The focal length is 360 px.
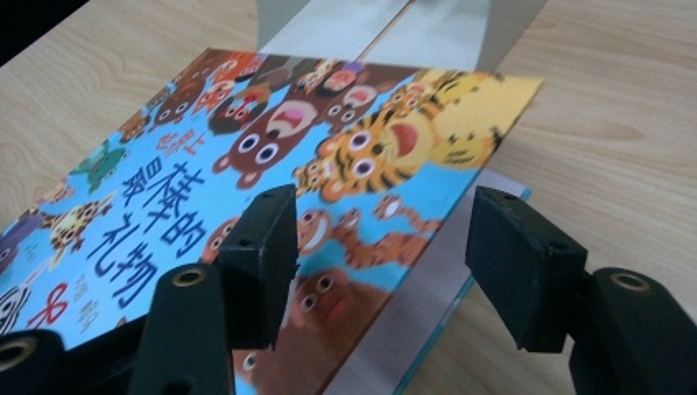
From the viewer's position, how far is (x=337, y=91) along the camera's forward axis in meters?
0.171

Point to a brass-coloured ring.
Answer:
(189,277)

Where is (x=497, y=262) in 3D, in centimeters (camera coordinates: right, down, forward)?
(3.7, 1.6, 8.7)

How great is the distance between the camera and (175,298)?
6.1 centimetres

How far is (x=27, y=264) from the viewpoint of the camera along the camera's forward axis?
20.1 centimetres

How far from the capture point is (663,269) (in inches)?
5.47

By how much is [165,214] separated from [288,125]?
0.075 m

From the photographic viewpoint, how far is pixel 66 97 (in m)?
0.334

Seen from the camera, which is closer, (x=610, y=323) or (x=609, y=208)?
(x=610, y=323)

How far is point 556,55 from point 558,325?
0.189 m

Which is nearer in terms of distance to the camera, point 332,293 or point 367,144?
point 332,293

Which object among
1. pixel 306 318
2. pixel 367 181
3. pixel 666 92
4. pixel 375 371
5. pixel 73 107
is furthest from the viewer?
pixel 73 107

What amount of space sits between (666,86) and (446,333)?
0.165 m

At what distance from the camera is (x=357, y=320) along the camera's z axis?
8.7 cm

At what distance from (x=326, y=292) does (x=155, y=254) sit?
0.105 meters

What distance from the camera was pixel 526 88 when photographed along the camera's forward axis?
0.358 feet

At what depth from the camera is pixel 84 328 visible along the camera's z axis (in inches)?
5.88

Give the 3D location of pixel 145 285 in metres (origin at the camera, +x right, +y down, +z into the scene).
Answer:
(-0.084, 0.036, 0.148)
